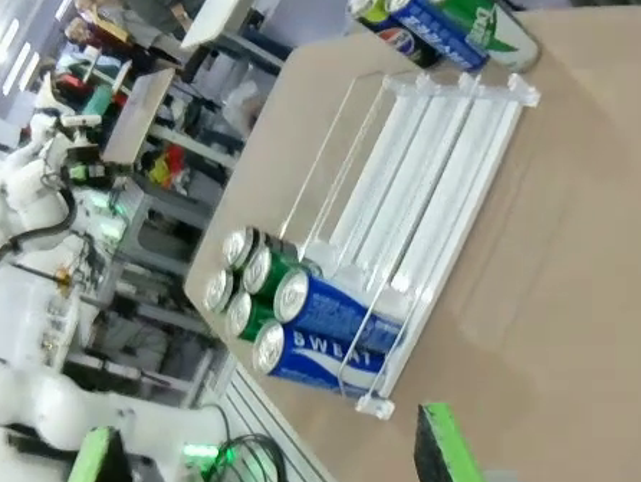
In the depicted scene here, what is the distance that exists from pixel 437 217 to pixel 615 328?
24.2 cm

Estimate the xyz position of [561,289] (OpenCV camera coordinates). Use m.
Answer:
(0.206, 0.038, 0.414)

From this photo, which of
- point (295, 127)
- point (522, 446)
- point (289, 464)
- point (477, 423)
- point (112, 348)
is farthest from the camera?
point (112, 348)

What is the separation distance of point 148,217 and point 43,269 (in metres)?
0.79

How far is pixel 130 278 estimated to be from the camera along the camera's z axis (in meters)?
2.68

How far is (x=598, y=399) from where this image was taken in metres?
0.35

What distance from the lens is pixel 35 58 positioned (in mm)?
5343

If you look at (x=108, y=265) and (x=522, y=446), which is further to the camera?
(x=108, y=265)

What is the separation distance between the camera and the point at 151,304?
8.847 ft

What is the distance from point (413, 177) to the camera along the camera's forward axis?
2.021 feet

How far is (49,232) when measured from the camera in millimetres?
968

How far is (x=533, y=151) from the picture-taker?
1.604 feet

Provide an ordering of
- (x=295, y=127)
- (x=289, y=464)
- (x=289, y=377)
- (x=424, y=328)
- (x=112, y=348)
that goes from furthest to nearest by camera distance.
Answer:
(x=112, y=348)
(x=295, y=127)
(x=289, y=464)
(x=424, y=328)
(x=289, y=377)

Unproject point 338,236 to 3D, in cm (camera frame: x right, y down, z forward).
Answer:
(2.4, -0.6, 69.1)

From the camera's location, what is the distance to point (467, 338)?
0.48 meters

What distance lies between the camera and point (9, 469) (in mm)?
2620

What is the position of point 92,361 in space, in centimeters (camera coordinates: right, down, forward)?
(-122.6, 63.6, 257.9)

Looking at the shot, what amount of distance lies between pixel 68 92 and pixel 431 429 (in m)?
4.11

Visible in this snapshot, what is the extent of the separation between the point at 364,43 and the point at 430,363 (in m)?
0.57

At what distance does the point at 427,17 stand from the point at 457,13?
0.06 meters

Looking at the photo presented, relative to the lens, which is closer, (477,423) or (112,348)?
(477,423)

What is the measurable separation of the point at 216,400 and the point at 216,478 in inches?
7.90

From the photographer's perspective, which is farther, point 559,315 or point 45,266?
point 45,266
